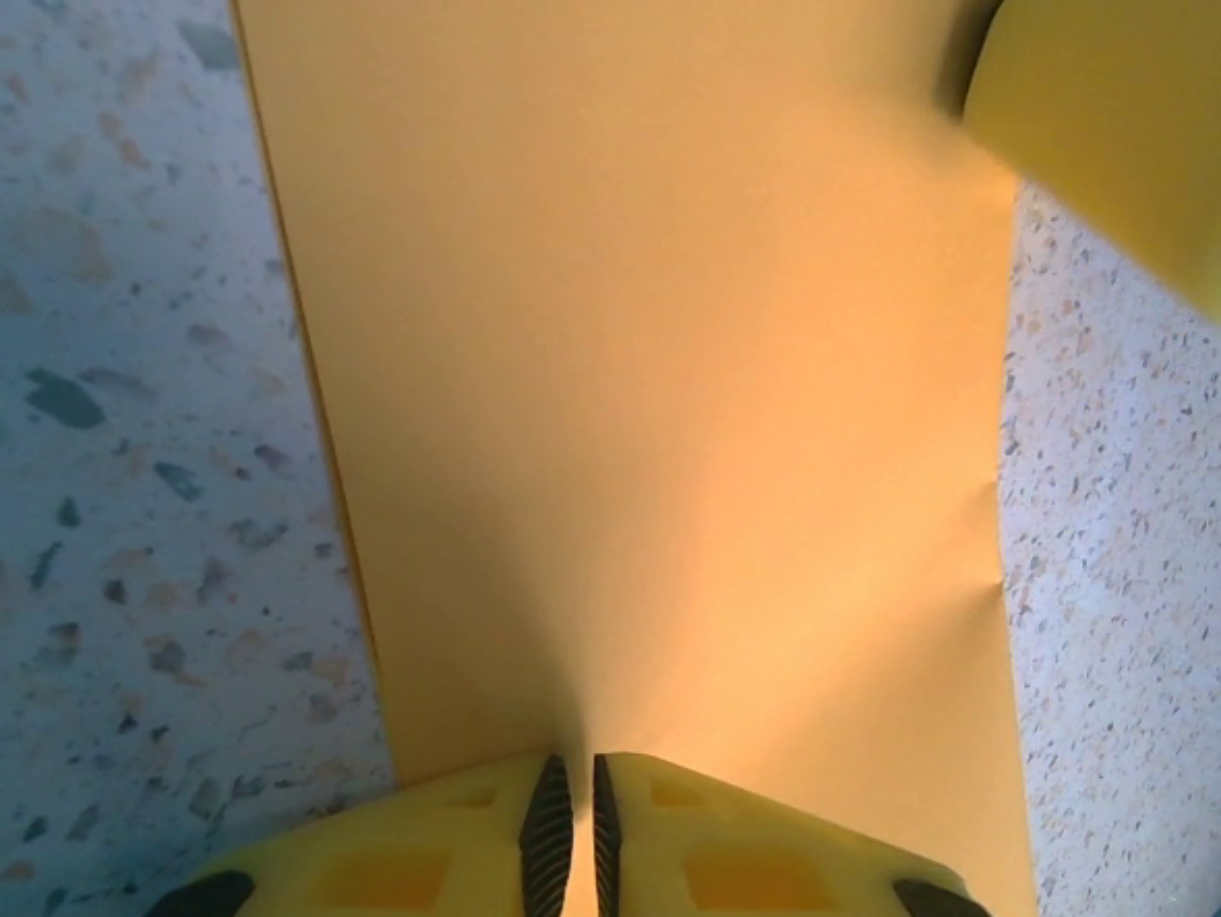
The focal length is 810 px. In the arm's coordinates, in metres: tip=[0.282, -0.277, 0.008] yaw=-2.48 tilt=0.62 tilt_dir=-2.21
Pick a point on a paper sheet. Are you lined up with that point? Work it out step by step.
Paper sheet: pixel (648, 270)
Spot straight below the gripper: (569, 791)
Offset right in the picture ≈ 0.009 m
Offset up in the picture ≈ 0.057 m
Picture right, in the arm's axes = (cos(yaw), sin(yaw)) = (cos(-2.48), sin(-2.48)) = (-0.789, -0.614)
Picture up, in the arm's axes = (-sin(yaw), cos(yaw)) = (0.614, -0.789)
Move = offset right × picture right + offset up × picture up = 0.009 × (-0.789, -0.614) + 0.057 × (0.614, -0.789) = (0.028, -0.050) m
Goal = tip + move = (0.282, -0.277) + (0.028, -0.050) = (0.310, -0.327) m
Length of the move = √(0.028² + (-0.050)²) = 0.057 m
Lined up (within 0.02 m)? 0.057 ≥ 0.02, so no
